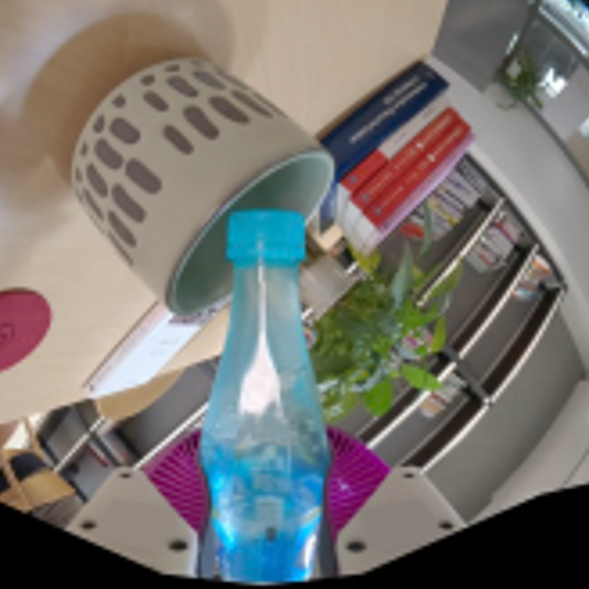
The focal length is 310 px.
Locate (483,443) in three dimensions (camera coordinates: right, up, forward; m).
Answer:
(1.457, -1.096, 1.835)

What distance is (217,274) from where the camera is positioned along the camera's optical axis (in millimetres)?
167

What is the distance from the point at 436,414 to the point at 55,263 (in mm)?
2243

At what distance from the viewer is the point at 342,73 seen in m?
0.23

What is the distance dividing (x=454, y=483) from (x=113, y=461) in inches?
99.76

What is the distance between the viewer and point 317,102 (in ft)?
0.79

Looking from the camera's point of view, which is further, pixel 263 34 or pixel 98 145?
pixel 263 34

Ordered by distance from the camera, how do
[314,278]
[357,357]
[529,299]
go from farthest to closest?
[529,299] > [314,278] > [357,357]

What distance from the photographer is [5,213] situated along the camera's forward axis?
9.4 centimetres

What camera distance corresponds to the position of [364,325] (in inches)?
17.08

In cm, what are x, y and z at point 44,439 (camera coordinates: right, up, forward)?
(-245.1, -146.7, 210.8)

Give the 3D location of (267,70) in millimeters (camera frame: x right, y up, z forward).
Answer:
(-13, 145, 163)

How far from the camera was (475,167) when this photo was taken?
5.671 feet

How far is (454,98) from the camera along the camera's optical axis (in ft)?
5.46

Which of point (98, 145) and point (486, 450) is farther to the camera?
point (486, 450)

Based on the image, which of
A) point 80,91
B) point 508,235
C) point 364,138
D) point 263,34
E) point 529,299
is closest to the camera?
point 80,91

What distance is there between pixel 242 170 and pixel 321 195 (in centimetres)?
6.8

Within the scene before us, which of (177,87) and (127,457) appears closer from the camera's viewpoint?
(177,87)

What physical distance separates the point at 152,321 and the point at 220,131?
10.88 inches

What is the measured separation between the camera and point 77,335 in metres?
0.23

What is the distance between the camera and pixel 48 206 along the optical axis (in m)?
0.12

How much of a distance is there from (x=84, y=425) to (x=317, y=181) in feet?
7.92

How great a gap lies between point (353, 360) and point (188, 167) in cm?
40.6
